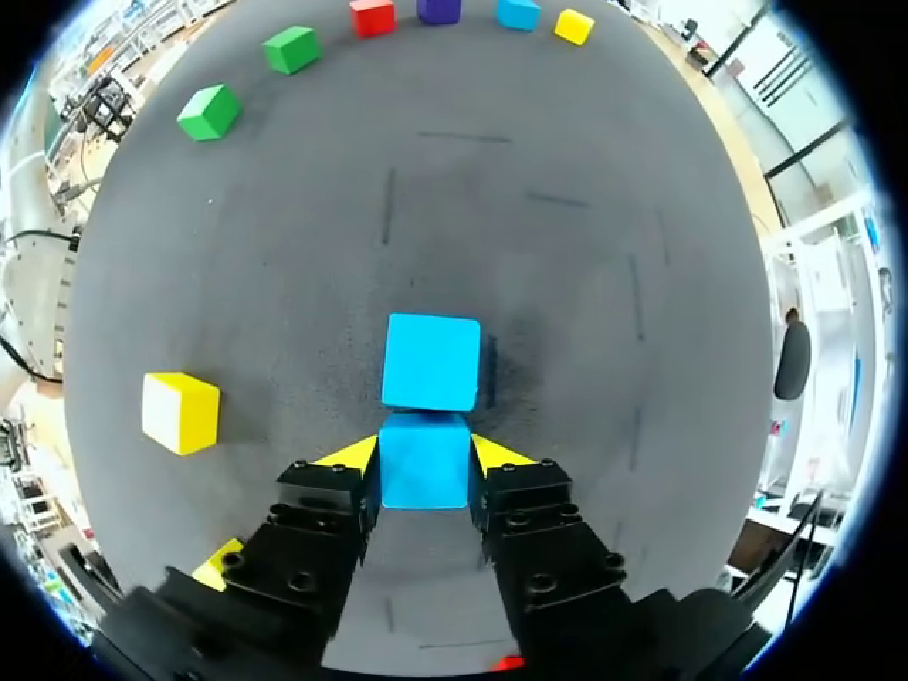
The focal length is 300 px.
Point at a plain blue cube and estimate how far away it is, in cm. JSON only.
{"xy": [433, 351], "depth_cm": 9.3}
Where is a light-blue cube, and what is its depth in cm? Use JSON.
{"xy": [423, 447], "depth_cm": 8.9}
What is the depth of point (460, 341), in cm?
9.4
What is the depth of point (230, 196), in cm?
12.8
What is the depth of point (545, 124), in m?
0.139
